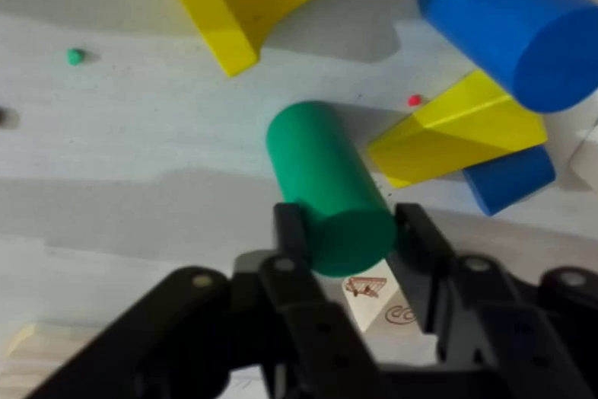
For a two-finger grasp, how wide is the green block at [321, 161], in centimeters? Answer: 2.5
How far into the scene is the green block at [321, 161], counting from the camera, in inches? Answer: 6.7
